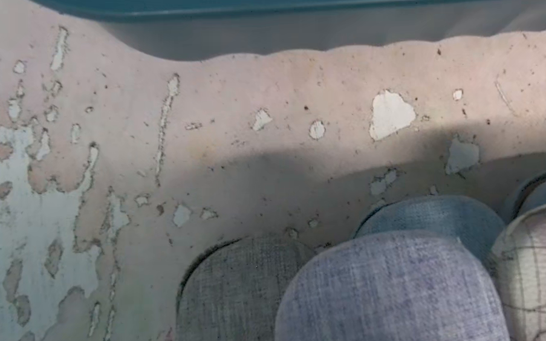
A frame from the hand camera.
| depth at the spot at (5,31) | 18.3 cm |
| distance from camera to the spot at (376,69) | 16.9 cm |
| the spot at (60,32) z distance from camera | 18.1 cm |
| range the spot at (5,31) to the spot at (60,32) | 2.0 cm |
